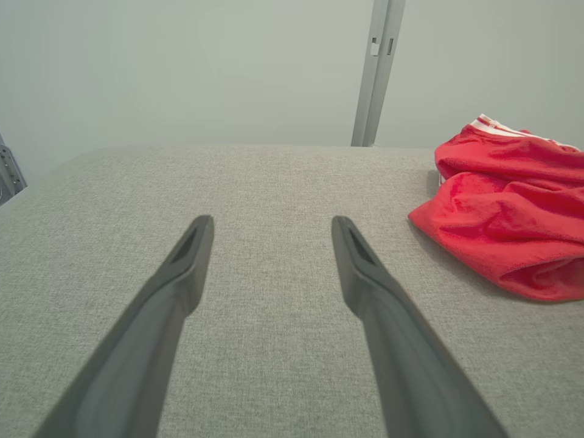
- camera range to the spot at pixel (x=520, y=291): 0.232 m
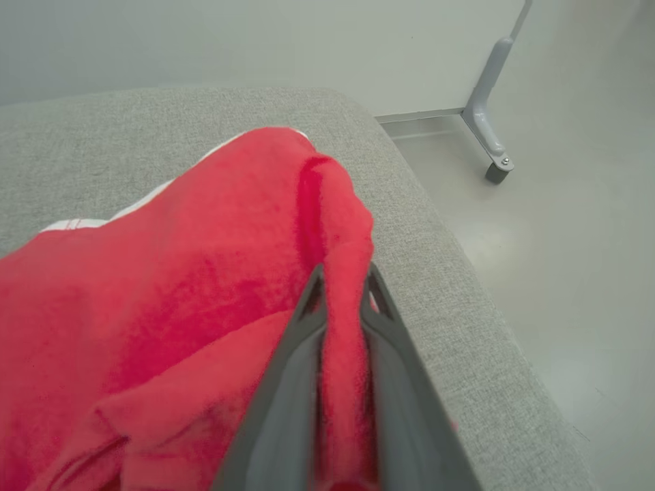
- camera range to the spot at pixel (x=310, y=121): 0.281 m
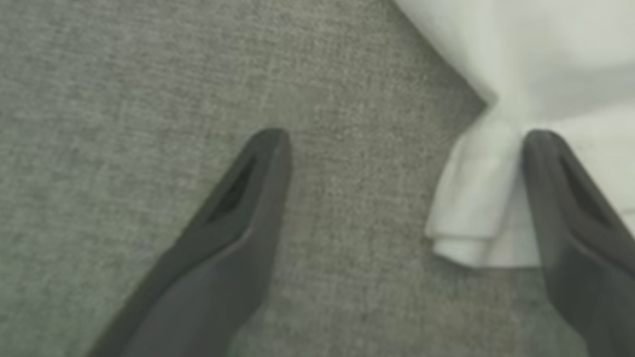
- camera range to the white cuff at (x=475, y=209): 0.096 m
